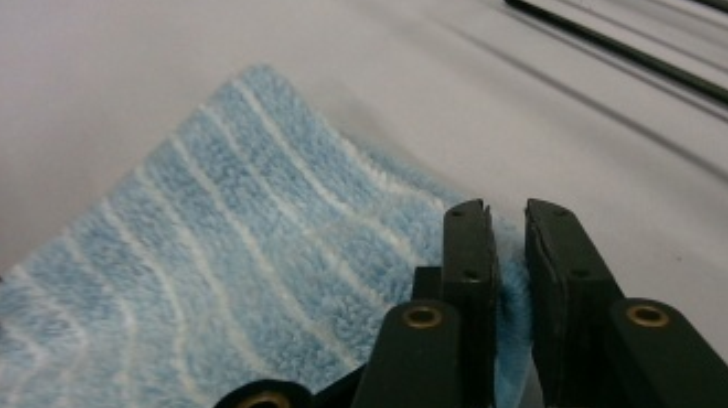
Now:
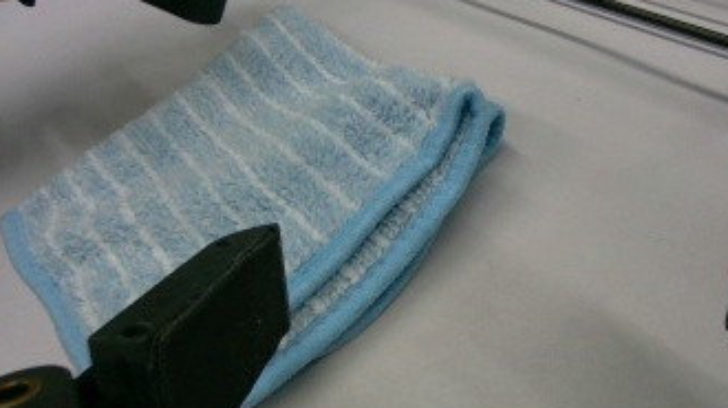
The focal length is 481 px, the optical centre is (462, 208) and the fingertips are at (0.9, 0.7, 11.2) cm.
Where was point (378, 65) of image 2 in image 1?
[389, 185]
